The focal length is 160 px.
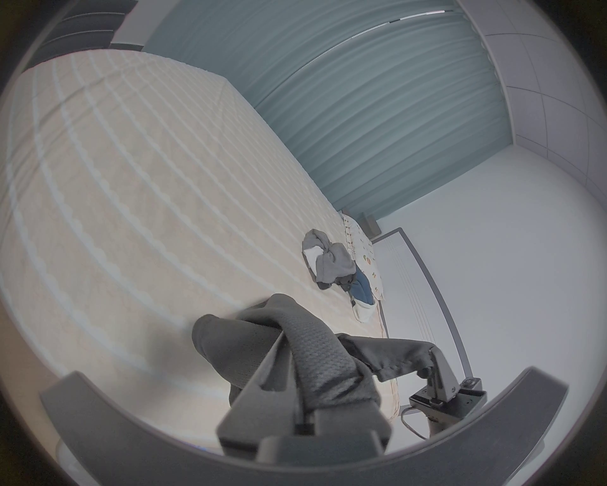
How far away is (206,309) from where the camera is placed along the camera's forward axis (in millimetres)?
225

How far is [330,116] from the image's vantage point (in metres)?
1.18

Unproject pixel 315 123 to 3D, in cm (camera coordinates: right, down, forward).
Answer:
(10.3, -103.3, 122.3)

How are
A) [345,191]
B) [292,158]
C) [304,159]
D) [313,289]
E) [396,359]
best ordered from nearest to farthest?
[396,359] < [313,289] < [292,158] < [304,159] < [345,191]

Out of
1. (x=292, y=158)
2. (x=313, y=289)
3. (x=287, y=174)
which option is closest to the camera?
(x=313, y=289)

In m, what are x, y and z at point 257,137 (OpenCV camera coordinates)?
(-0.232, -0.540, 0.738)

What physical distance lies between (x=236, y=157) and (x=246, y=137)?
230 mm

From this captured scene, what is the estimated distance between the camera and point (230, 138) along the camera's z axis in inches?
20.21

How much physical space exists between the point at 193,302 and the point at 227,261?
10.9 cm

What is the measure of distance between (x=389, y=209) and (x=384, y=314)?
1220 millimetres

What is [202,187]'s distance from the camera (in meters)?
0.32

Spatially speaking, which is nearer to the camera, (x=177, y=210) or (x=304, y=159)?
(x=177, y=210)

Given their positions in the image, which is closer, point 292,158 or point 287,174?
point 287,174

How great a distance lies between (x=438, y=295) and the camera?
0.87 m

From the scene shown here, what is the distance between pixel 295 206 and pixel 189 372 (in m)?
0.65

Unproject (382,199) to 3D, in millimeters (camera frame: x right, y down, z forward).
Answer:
(874, -484, 1676)

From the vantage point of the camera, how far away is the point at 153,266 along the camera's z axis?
0.601 feet

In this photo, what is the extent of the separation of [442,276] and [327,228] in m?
0.92

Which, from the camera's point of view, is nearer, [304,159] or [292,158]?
[292,158]

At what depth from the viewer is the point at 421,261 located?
3.667ft

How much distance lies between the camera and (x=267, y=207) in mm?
517

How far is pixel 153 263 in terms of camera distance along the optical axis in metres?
0.18

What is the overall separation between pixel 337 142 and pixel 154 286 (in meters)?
1.58
